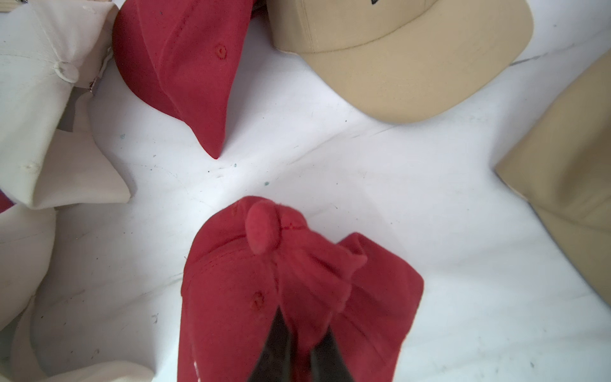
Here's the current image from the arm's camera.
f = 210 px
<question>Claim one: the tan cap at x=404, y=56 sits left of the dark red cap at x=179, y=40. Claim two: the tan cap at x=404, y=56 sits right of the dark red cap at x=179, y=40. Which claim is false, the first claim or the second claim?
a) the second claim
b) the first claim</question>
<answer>b</answer>
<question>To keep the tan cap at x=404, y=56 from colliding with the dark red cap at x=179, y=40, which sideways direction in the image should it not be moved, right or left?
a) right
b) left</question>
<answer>b</answer>
